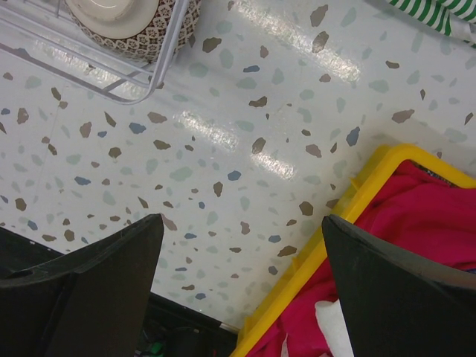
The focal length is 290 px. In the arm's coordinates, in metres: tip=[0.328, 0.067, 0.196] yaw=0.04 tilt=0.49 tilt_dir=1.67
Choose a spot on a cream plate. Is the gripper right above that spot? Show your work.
Cream plate: pixel (114, 18)
Spot straight below the gripper: (249, 135)
Offset right in the image ≈ -0.095 m
Offset up in the image ≈ 0.105 m
Image right, in the arm's axes = (cos(yaw), sin(yaw)) = (cos(0.04), sin(0.04)) = (0.999, 0.040)
Image up, in the arm's axes = (-sin(yaw), cos(yaw)) = (-0.040, 0.999)
Move = offset right × image right + offset up × image up = -0.095 × (0.999, 0.040) + 0.105 × (-0.040, 0.999) = (-0.099, 0.101) m
Target = tip + move = (0.328, 0.067) + (-0.099, 0.101) = (0.229, 0.168) m
Distance to move = √((-0.099)² + 0.101²) = 0.141 m
Lined up (within 0.02 m)? 0.141 ≥ 0.02, so no
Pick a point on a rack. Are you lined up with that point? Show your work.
Rack: pixel (40, 25)
Spot straight below the gripper: (249, 135)
Offset right in the image ≈ -0.205 m
Offset up in the image ≈ 0.110 m
Image right, in the arm's axes = (cos(yaw), sin(yaw)) = (cos(0.04), sin(0.04)) = (0.999, 0.040)
Image up, in the arm's axes = (-sin(yaw), cos(yaw)) = (-0.040, 0.999)
Move = offset right × image right + offset up × image up = -0.205 × (0.999, 0.040) + 0.110 × (-0.040, 0.999) = (-0.209, 0.102) m
Target = tip + move = (0.328, 0.067) + (-0.209, 0.102) = (0.119, 0.169) m
Distance to move = √((-0.209)² + 0.102²) = 0.233 m
Lined up (within 0.02 m)? 0.233 ≥ 0.02, so no
